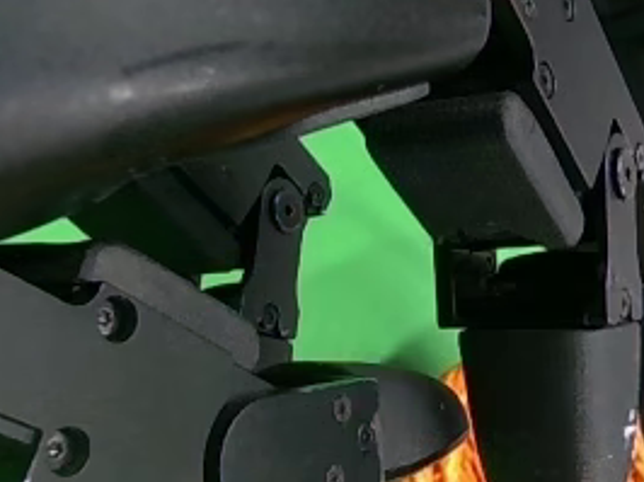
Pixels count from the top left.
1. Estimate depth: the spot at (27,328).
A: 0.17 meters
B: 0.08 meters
B
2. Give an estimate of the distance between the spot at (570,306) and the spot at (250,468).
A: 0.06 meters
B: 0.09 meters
A
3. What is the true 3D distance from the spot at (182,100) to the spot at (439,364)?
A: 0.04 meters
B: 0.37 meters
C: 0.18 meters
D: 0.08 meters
B
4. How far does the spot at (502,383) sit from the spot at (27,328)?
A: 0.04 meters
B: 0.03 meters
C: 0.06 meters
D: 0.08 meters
D
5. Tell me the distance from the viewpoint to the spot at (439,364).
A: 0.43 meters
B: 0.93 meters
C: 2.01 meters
A
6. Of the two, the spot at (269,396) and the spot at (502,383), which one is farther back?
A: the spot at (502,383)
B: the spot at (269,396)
A
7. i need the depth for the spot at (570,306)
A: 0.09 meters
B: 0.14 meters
B
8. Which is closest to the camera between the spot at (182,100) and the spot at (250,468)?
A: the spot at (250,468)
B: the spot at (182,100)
B
